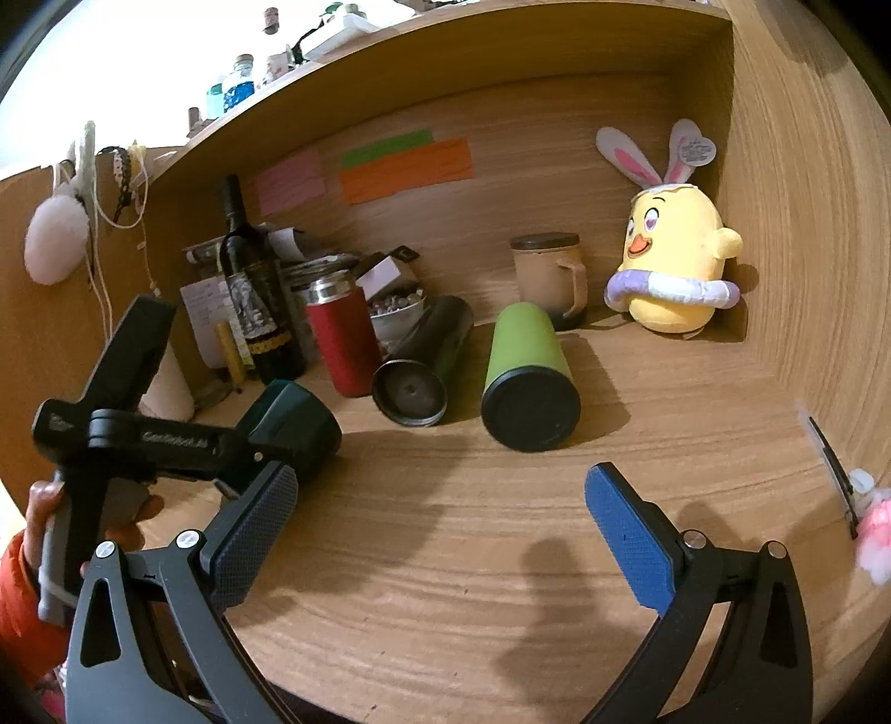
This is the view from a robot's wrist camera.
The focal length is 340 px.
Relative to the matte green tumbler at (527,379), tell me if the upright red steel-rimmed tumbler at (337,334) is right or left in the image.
left
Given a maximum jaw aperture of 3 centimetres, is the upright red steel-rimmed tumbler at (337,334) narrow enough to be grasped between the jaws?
nope
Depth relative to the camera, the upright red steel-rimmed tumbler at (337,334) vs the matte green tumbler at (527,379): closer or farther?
farther
